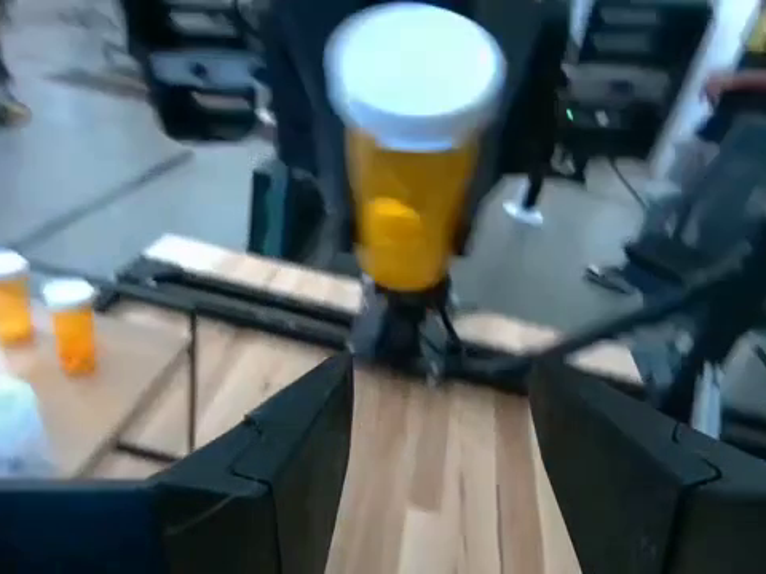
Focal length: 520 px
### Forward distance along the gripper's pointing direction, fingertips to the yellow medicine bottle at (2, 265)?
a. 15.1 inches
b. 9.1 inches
b

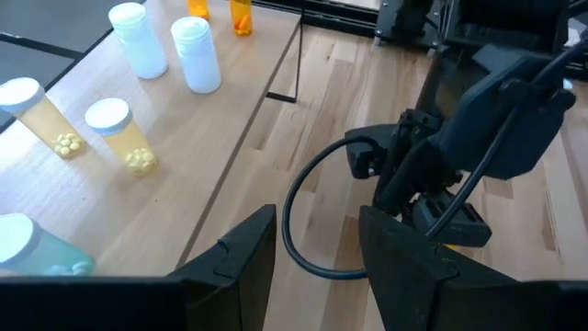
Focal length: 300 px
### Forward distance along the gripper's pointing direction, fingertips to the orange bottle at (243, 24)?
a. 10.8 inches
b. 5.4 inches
a

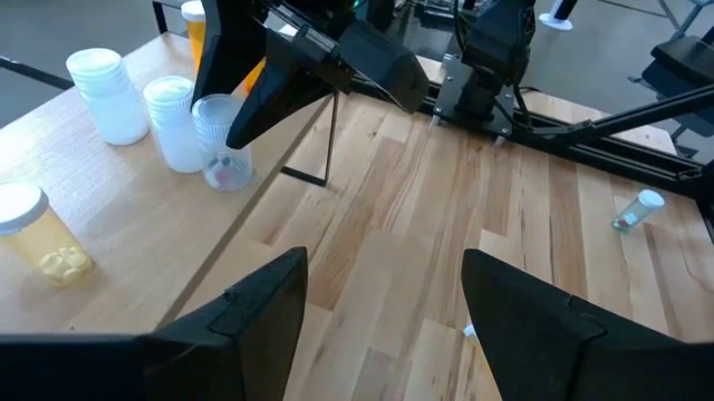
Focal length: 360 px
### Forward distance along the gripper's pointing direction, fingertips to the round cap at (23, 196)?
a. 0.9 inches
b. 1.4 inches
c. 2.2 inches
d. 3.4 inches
c

